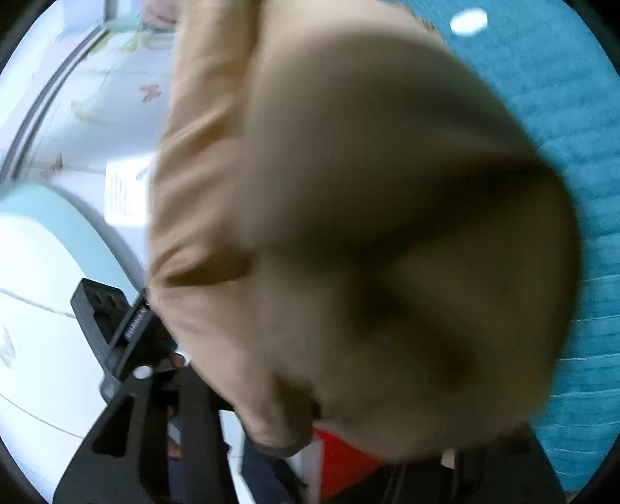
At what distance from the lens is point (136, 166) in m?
0.476

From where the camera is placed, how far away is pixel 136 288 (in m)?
0.434

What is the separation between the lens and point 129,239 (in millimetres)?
456

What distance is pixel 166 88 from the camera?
0.510 meters

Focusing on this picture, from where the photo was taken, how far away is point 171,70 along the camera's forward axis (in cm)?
51.4

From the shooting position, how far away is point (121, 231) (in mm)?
444

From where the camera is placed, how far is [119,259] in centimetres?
42.0
